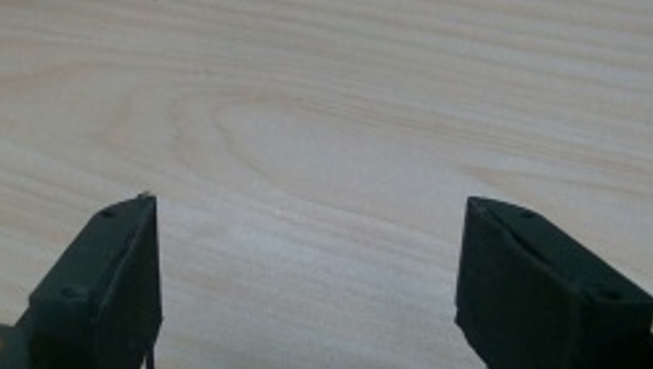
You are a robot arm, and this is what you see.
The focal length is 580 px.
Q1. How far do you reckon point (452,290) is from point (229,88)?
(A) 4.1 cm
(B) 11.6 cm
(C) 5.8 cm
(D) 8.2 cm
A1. D

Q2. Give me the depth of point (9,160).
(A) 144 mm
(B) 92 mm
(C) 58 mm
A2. A

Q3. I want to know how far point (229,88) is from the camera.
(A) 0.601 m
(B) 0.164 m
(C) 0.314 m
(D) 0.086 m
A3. B

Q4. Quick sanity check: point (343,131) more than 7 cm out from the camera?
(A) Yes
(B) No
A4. A

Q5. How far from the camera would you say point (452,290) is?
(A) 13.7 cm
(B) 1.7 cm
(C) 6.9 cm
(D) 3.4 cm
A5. A

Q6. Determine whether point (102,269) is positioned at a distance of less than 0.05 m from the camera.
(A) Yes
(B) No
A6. B

